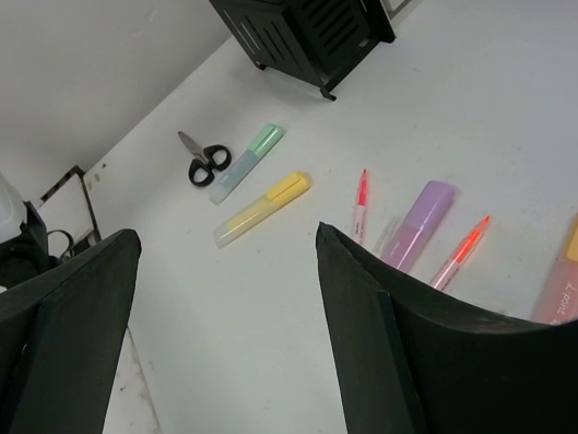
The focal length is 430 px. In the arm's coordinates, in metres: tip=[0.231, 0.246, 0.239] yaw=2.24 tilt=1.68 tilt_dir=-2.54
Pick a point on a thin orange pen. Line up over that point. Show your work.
Thin orange pen: pixel (472, 239)
Spot straight below the gripper: (411, 420)
Offset right in the picture ≈ 0.081 m
Offset up in the picture ≈ 0.106 m
Picture right, in the arm's axes = (cos(yaw), sin(yaw)) = (cos(2.24), sin(2.24)) = (-0.620, 0.784)
Picture up, in the arm's axes = (-sin(yaw), cos(yaw)) = (-0.784, -0.620)
Move = offset right × picture right + offset up × picture up = 0.081 × (-0.620, 0.784) + 0.106 × (-0.784, -0.620) = (-0.133, -0.002) m
New position = tip + move = (0.231, 0.246) + (-0.133, -0.002) = (0.098, 0.244) m
Distance to move = √((-0.133)² + (-0.002)²) = 0.133 m
Lined up already (within 0.02 m)? 0.133 ≥ 0.02, so no
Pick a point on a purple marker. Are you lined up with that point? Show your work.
Purple marker: pixel (404, 248)
Spot straight below the gripper: (411, 420)
Offset right in the picture ≈ 0.034 m
Offset up in the picture ≈ 0.112 m
Picture right, in the arm's axes = (cos(yaw), sin(yaw)) = (cos(2.24), sin(2.24)) = (-0.620, 0.784)
Picture up, in the arm's axes = (-sin(yaw), cos(yaw)) = (-0.784, -0.620)
Move = offset right × picture right + offset up × picture up = 0.034 × (-0.620, 0.784) + 0.112 × (-0.784, -0.620) = (-0.109, -0.043) m
New position = tip + move = (0.231, 0.246) + (-0.109, -0.043) = (0.122, 0.203) m
Distance to move = √((-0.109)² + (-0.043)²) = 0.117 m
Lined up (within 0.02 m)? 0.117 ≥ 0.02, so no
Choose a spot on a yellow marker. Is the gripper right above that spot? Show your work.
Yellow marker: pixel (297, 182)
Spot straight below the gripper: (411, 420)
Offset right in the picture ≈ -0.044 m
Offset up in the picture ≈ 0.228 m
Picture right, in the arm's axes = (cos(yaw), sin(yaw)) = (cos(2.24), sin(2.24)) = (-0.620, 0.784)
Picture up, in the arm's axes = (-sin(yaw), cos(yaw)) = (-0.784, -0.620)
Move = offset right × picture right + offset up × picture up = -0.044 × (-0.620, 0.784) + 0.228 × (-0.784, -0.620) = (-0.151, -0.176) m
New position = tip + move = (0.231, 0.246) + (-0.151, -0.176) = (0.080, 0.070) m
Distance to move = √((-0.151)² + (-0.176)²) = 0.232 m
Lined up (within 0.02 m)? 0.232 ≥ 0.02, so no
